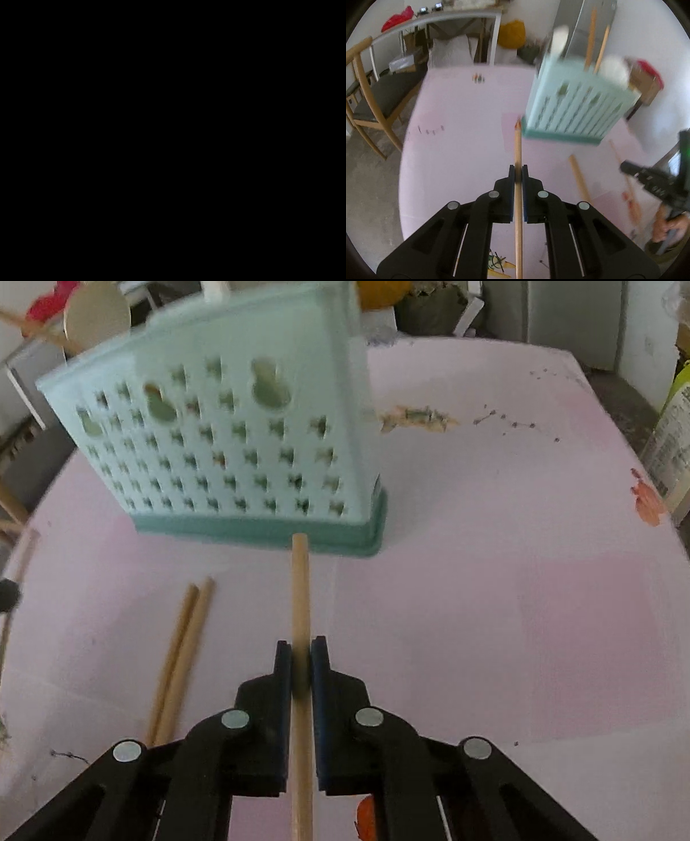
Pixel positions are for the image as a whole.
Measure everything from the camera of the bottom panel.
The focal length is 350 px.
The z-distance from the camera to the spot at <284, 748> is 0.07 m.
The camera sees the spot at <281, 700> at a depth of 0.09 m.
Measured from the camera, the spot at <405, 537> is 0.20 m away.
